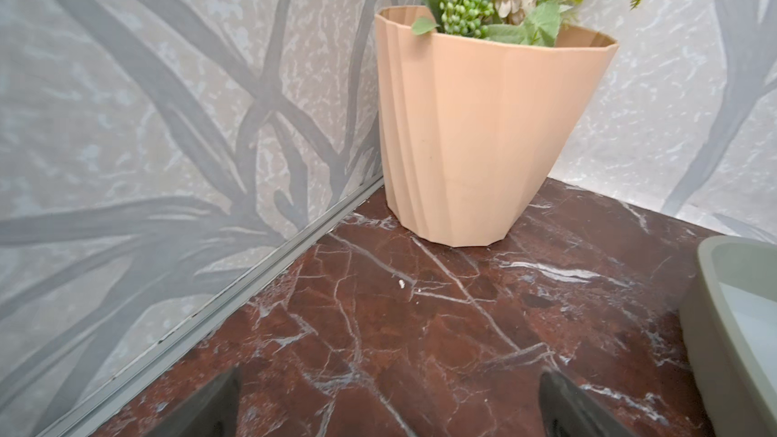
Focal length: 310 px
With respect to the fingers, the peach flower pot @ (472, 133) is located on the right.
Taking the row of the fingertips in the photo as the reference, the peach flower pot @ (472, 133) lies above it.
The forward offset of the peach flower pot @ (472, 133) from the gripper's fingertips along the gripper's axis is 17 centimeters.
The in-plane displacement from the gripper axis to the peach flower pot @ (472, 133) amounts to 6 centimeters right and 4 centimeters up.
